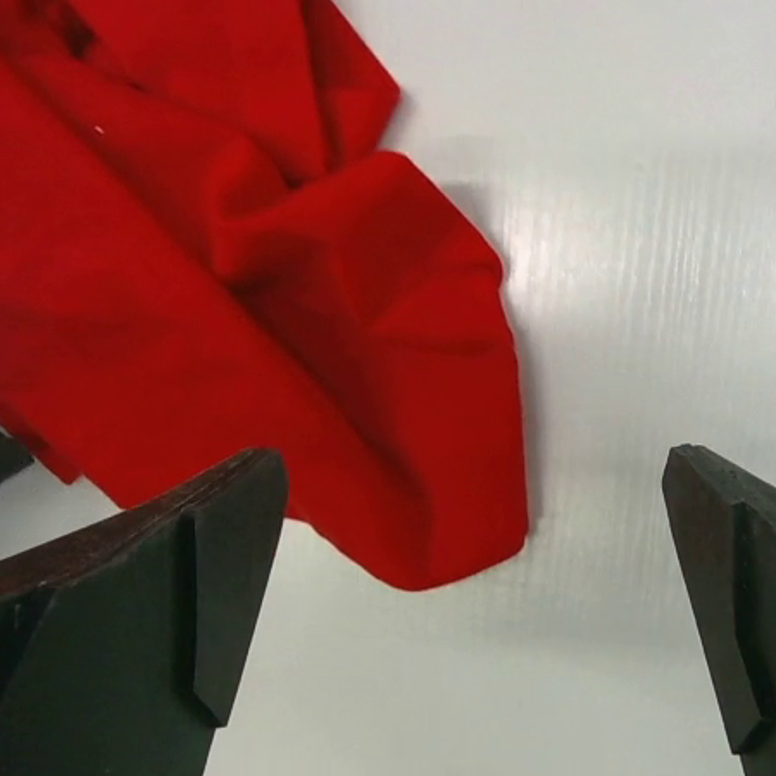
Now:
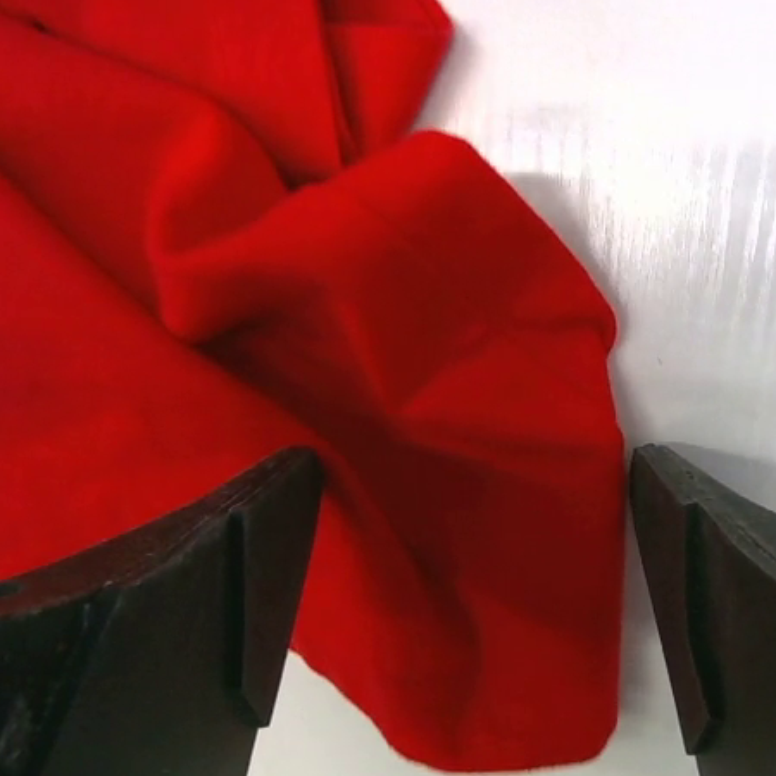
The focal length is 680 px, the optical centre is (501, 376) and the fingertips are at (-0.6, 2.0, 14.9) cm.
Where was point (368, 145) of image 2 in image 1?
[343, 160]
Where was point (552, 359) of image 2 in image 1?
[466, 286]
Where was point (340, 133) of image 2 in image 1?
[325, 154]
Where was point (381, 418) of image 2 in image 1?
[356, 331]
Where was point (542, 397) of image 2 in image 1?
[461, 308]
